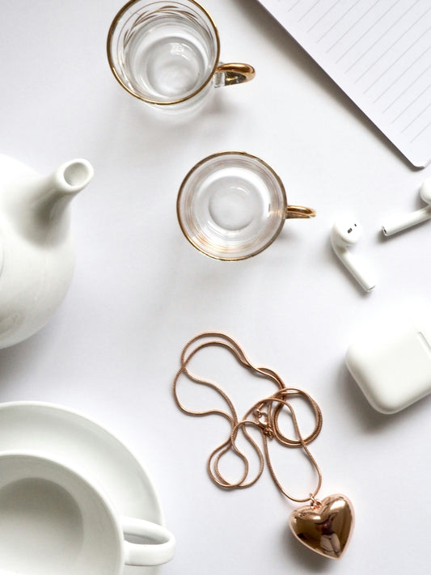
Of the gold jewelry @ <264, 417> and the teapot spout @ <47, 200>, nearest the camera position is the teapot spout.
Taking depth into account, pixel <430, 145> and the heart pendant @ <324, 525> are 20.3cm apart.
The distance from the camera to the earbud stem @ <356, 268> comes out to 51.5cm.
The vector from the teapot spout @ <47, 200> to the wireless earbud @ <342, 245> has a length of 16.3cm.
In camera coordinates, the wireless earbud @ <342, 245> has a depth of 51.3cm.
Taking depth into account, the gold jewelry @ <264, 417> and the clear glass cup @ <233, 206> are 11.1cm apart.
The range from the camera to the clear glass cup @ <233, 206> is 51.7cm.
